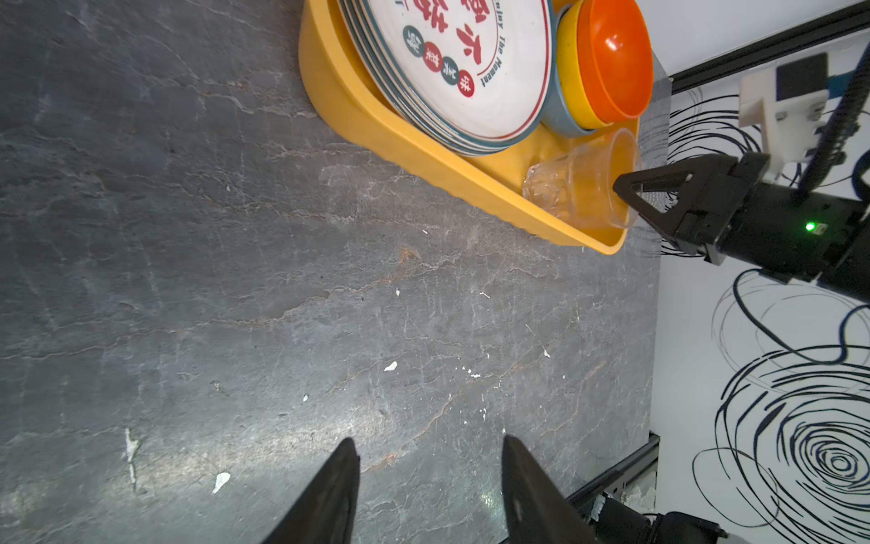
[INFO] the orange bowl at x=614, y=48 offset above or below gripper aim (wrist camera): 144 mm up
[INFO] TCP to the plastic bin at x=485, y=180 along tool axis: 135 mm
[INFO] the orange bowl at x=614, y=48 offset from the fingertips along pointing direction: 307 mm
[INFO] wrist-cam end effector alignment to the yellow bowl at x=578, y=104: 143 mm right and 95 mm up
